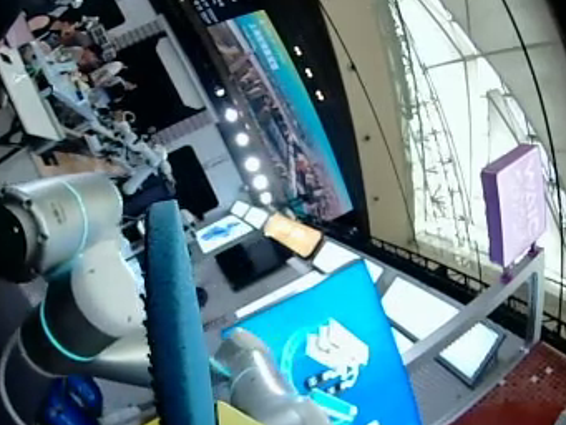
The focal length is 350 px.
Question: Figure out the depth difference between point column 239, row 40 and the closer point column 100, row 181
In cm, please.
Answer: 560 centimetres.

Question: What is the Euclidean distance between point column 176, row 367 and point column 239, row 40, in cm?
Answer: 680 centimetres.

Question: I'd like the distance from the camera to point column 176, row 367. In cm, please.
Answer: 7 centimetres.

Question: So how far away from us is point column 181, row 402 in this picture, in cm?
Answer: 6 centimetres.

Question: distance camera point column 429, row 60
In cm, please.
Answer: 541 centimetres.

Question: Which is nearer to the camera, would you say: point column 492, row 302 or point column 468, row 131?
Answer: Point column 492, row 302.

